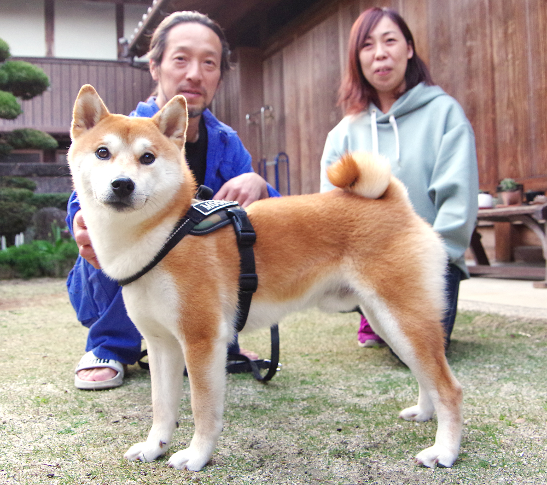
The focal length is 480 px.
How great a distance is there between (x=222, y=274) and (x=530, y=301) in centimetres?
267

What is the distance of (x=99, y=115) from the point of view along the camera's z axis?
62.1 inches

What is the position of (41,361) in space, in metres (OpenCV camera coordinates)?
(-1.21, 0.62, 2.52)

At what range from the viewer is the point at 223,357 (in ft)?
4.86

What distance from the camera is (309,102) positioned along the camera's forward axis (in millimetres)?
7125

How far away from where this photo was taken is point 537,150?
4301mm

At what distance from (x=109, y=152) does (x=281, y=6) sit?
6831 mm

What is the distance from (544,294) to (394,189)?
7.96 ft

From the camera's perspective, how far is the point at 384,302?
1565 mm

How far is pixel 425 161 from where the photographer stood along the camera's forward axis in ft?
8.18

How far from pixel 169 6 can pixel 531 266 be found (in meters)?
5.42

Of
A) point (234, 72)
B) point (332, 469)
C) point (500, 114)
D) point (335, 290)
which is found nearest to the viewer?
point (332, 469)

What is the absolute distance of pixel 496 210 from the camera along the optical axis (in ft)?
13.4

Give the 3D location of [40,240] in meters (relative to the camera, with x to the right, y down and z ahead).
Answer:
(-3.53, -0.02, 7.28)

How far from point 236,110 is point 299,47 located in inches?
72.0

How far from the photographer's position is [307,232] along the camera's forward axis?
1.65 m

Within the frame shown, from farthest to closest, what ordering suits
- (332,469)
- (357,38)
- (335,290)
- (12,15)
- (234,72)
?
(12,15) → (234,72) → (357,38) → (335,290) → (332,469)

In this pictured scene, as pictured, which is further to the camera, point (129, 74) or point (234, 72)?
point (129, 74)

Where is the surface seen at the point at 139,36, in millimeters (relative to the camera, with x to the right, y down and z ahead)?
(-2162, -3321, 7750)

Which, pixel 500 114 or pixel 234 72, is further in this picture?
pixel 234 72

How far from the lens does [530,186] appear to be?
441 cm

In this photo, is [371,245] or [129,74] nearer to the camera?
[371,245]

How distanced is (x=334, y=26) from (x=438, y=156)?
184 inches
